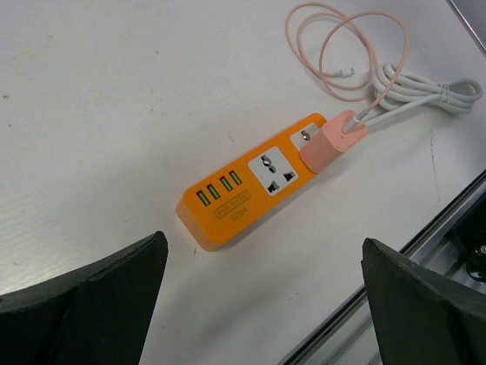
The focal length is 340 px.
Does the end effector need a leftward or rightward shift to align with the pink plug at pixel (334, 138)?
right
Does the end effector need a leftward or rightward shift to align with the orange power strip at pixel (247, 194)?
left
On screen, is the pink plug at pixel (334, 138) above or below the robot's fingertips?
above
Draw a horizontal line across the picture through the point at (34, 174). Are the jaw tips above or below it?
below
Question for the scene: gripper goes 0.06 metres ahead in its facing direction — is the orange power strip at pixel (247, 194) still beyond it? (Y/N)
Y
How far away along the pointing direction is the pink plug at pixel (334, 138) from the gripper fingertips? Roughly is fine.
13 centimetres
